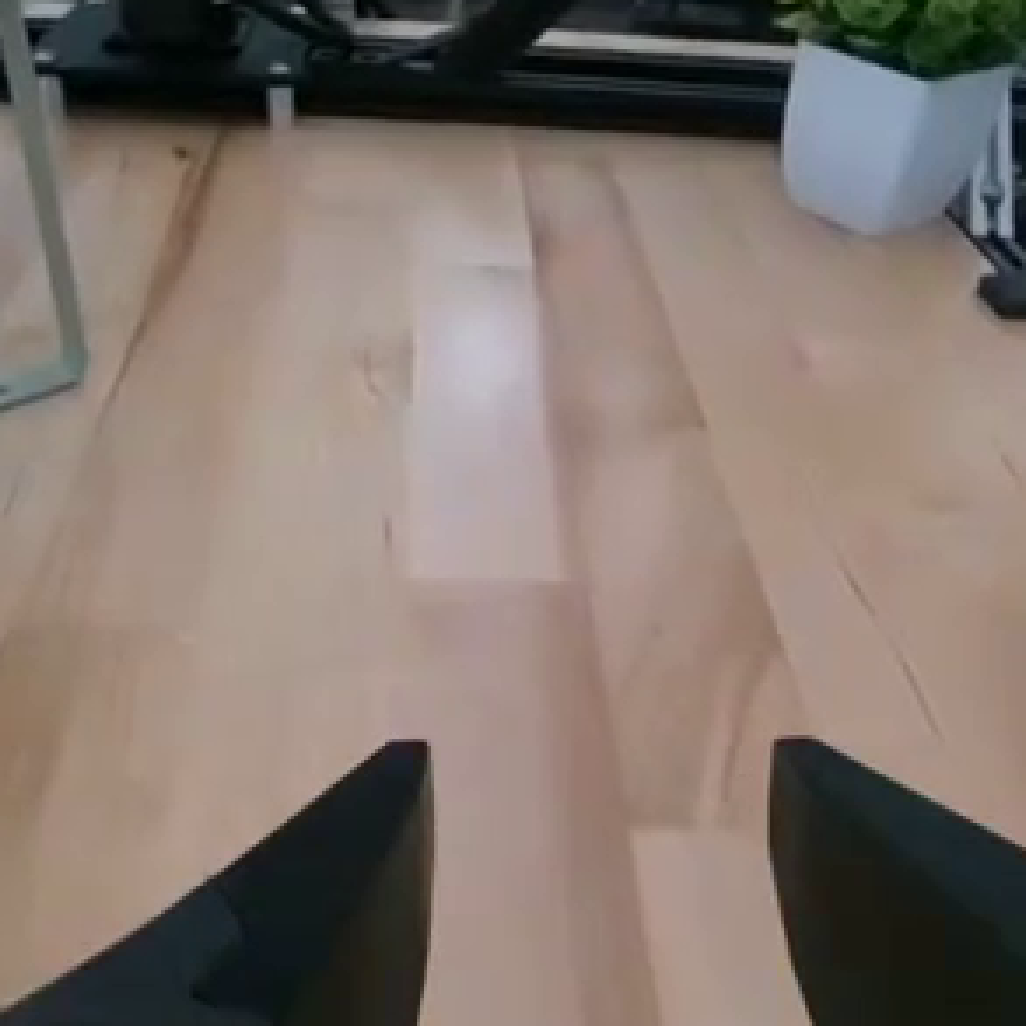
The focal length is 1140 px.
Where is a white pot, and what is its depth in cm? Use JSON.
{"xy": [891, 131], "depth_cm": 44.8}
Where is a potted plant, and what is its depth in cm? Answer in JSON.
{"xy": [922, 29], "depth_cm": 42.2}
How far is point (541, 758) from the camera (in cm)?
24.4
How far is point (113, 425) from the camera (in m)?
0.331
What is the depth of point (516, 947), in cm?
20.9
